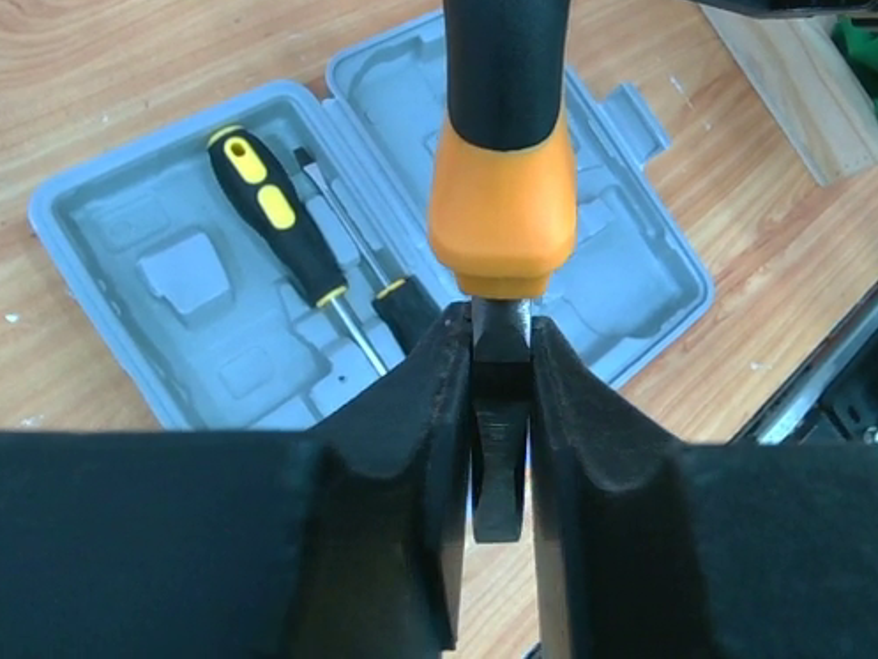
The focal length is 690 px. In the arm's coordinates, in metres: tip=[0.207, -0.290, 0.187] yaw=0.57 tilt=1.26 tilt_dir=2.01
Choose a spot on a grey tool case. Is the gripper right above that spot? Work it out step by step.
Grey tool case: at (196, 310)
Going straight down, the gripper lands at: (356, 410)
Error right in the picture ≈ -0.070 m
Error up in the picture ≈ 0.032 m
Picture right, in the arm's axes = (cos(yaw), sin(yaw)) = (cos(0.57), sin(0.57)) = (0.842, 0.540)
Picture up, in the arm's axes = (-sin(yaw), cos(yaw)) = (-0.540, 0.842)
Move = error right × picture right + error up × picture up = -0.070 × (0.842, 0.540) + 0.032 × (-0.540, 0.842) = (-0.076, -0.011) m
Goal = tip + move = (0.207, -0.290) + (-0.076, -0.011) = (0.131, -0.301) m
Length of the move = √((-0.076)² + (-0.011)²) = 0.077 m
Lined up (within 0.02 m)? 0.077 ≥ 0.02, so no
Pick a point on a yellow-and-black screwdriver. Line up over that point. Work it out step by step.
Yellow-and-black screwdriver: at (255, 182)
Going straight down, the gripper lands at: (356, 410)
Error right in the picture ≈ -0.056 m
Error up in the picture ≈ 0.083 m
Picture right, in the arm's axes = (cos(yaw), sin(yaw)) = (cos(0.57), sin(0.57)) = (0.842, 0.540)
Picture up, in the arm's axes = (-sin(yaw), cos(yaw)) = (-0.540, 0.842)
Move = error right × picture right + error up × picture up = -0.056 × (0.842, 0.540) + 0.083 × (-0.540, 0.842) = (-0.092, 0.040) m
Goal = tip + move = (0.207, -0.290) + (-0.092, 0.040) = (0.115, -0.250) m
Length of the move = √((-0.092)² + 0.040²) = 0.100 m
Lined up already (within 0.02 m)? 0.100 ≥ 0.02, so no
